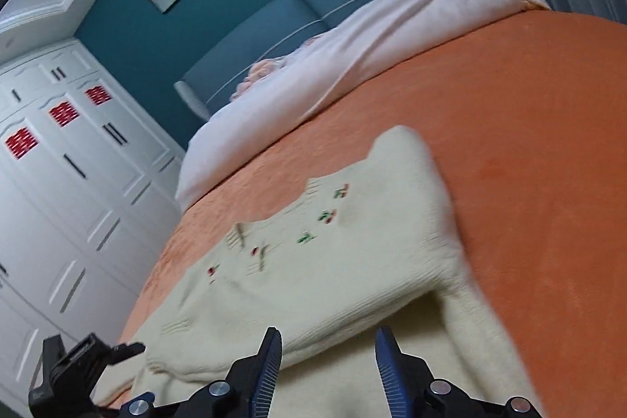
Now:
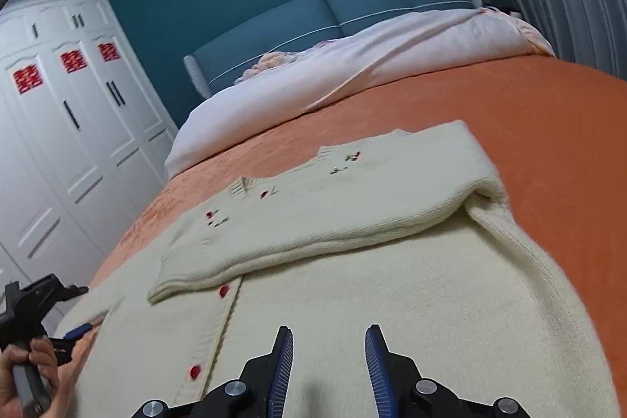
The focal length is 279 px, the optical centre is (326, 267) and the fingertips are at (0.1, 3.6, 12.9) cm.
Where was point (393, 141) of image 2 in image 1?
[380, 168]
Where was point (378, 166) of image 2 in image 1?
[364, 207]
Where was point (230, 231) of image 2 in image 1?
[229, 296]
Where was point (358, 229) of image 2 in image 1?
[338, 318]
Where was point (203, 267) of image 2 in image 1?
[209, 343]
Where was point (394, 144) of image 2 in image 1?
[380, 172]
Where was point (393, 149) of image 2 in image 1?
[379, 181]
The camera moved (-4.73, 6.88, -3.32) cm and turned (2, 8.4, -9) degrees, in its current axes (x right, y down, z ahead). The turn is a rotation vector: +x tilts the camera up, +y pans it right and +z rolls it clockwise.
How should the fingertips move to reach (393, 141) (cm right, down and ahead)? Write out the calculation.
In image 1: (380, 168)
Lens distortion: too large to triangulate
Estimated depth ~ 30.4 cm
Right of the camera ~ 8.0 cm
Down from the camera ~ -15.1 cm
Offset = (right, down, depth) - fingertips = (8.0, -15.1, 30.4) - (0.1, 3.6, 12.9) = (7.9, -18.7, 17.5) cm
Would closing now pinch that exact spot? no
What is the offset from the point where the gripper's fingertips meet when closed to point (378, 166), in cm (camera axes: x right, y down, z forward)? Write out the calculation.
In image 1: (364, 207)
Lens distortion: too large to triangulate
Estimated depth ~ 27.7 cm
Right of the camera ~ 5.4 cm
Down from the camera ~ -10.6 cm
Offset = (right, down, depth) - fingertips = (5.4, -10.6, 27.7) - (0.1, 3.6, 12.9) = (5.3, -14.2, 14.8) cm
Would closing now pinch that exact spot? no
